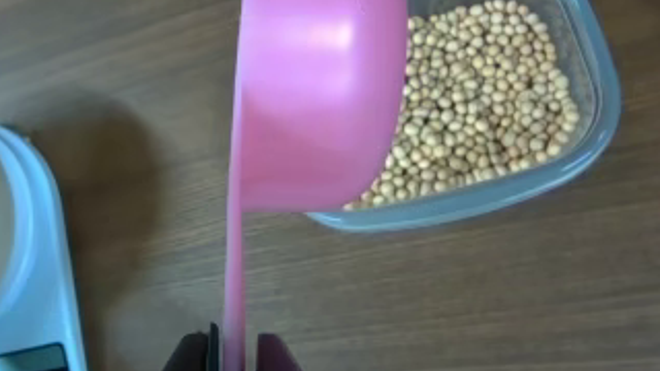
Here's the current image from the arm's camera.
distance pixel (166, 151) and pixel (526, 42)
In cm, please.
roughly 22.4 cm
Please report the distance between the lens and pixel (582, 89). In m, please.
roughly 0.326 m
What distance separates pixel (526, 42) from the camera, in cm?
roughly 35.4 cm
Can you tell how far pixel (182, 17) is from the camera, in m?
roughly 0.431 m
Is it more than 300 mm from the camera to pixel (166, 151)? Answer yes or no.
yes
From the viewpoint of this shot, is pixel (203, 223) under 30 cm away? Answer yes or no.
no
